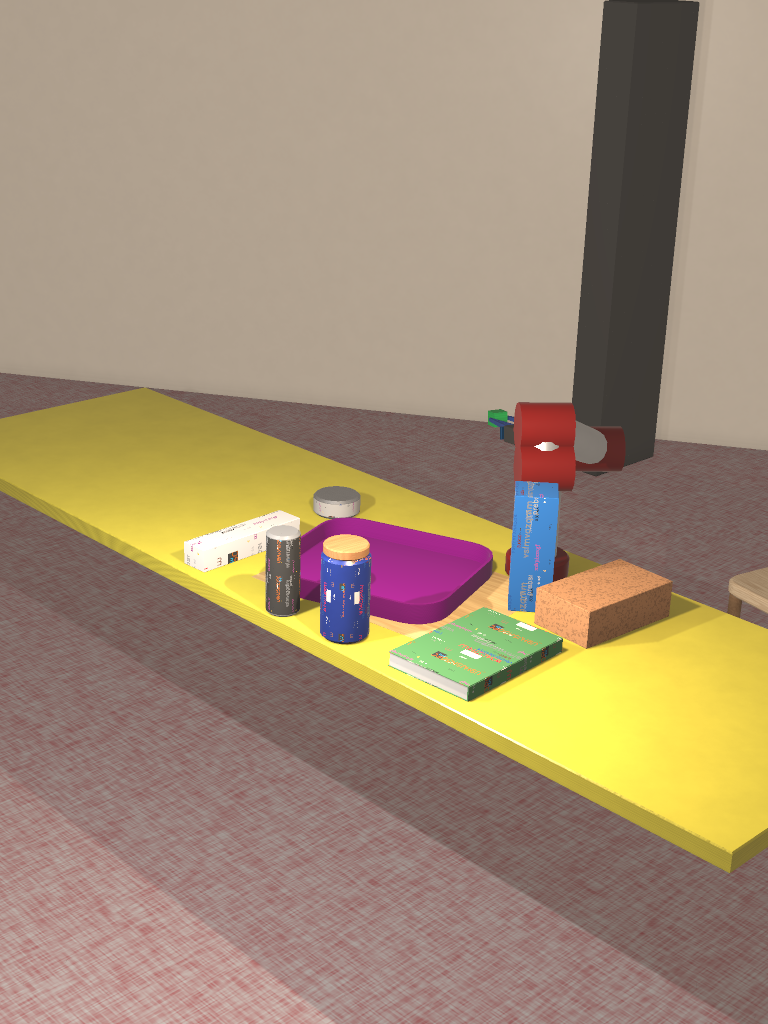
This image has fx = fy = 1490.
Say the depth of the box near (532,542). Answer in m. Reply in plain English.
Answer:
The box near (532,542) is at a depth of 2.28m.
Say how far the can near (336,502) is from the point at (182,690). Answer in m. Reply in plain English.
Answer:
The straight-line distance between the can near (336,502) and the point at (182,690) is 1.11m.
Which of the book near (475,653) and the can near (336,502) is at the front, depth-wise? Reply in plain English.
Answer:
Out of the book near (475,653) and the can near (336,502), closest to the camera is the book.
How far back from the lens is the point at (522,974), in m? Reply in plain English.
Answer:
Measured from the camera, the point at (522,974) is 2.64m away.
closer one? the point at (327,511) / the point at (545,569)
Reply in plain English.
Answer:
Measured from the camera, the closer of the point at (327,511) and the point at (545,569) is the point at (545,569).
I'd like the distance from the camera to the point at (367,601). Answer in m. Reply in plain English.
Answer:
Seen from the camera, the point at (367,601) lies at a depth of 2.19m.
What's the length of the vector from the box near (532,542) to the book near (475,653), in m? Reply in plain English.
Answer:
The box near (532,542) and the book near (475,653) sit about 0.24m from each other.
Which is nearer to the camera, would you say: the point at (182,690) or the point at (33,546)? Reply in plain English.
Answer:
In this photo, of the point at (182,690) and the point at (33,546), the one closer to the camera is the point at (182,690).
